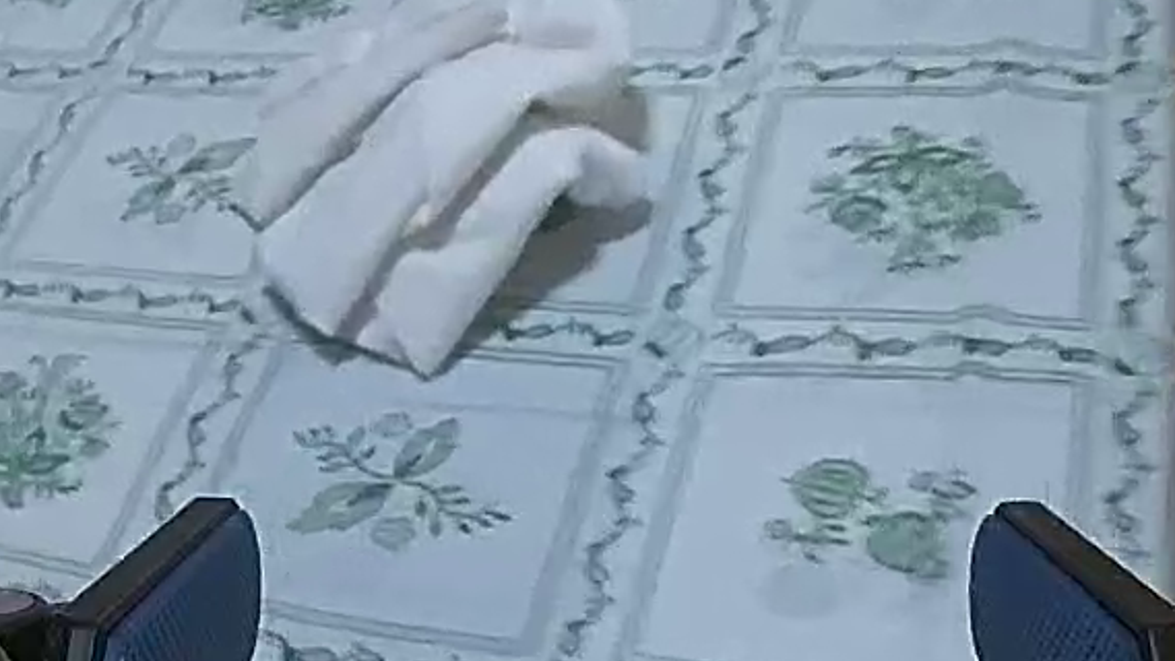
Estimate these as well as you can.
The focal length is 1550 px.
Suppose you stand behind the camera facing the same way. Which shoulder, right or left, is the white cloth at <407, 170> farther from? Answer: right
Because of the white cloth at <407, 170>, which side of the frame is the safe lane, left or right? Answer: right
